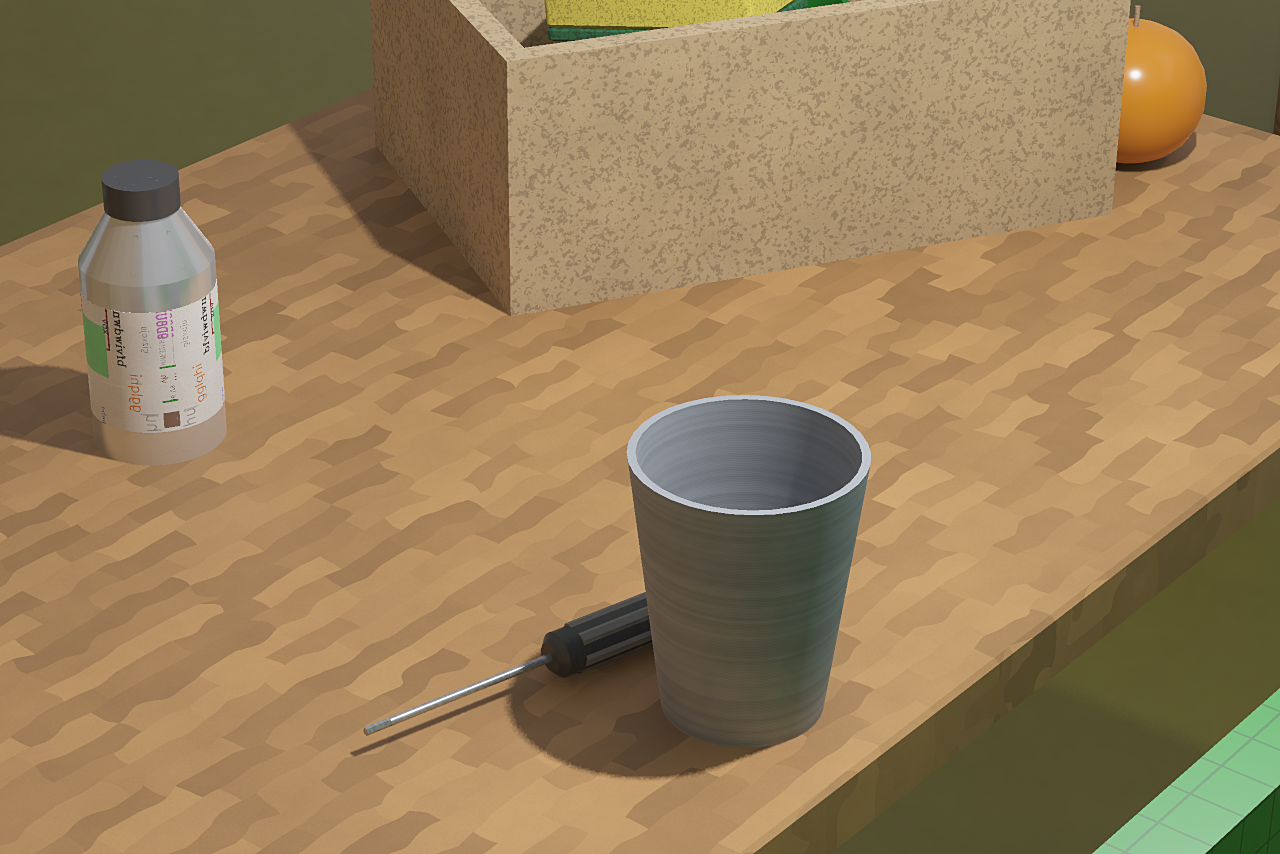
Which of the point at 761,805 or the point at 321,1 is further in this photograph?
the point at 321,1

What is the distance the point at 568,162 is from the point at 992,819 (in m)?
1.157

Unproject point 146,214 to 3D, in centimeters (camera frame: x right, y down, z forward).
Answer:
(-19.1, -8.2, 118.1)

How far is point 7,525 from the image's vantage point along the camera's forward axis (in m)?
1.180

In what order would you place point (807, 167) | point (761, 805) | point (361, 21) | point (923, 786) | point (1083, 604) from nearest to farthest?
point (761, 805) < point (1083, 604) < point (807, 167) < point (923, 786) < point (361, 21)

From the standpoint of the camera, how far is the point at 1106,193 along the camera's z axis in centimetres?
143.0

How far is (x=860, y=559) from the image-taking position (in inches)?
45.73

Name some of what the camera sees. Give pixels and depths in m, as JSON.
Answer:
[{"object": "cup", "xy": [746, 569], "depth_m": 1.006}, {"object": "screwdriver", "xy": [564, 651], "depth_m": 1.079}]

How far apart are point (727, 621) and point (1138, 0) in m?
2.996

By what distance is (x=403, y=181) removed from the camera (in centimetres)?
146.4

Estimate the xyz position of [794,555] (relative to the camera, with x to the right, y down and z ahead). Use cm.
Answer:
(5.1, 4.2, 100.6)

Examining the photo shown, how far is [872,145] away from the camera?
1.369 meters

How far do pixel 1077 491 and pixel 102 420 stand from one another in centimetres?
39.0

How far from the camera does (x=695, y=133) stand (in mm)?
1332

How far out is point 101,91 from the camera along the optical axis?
11.827 ft

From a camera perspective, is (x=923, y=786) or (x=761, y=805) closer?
(x=761, y=805)

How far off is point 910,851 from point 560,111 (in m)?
1.136

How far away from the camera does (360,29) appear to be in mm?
3784
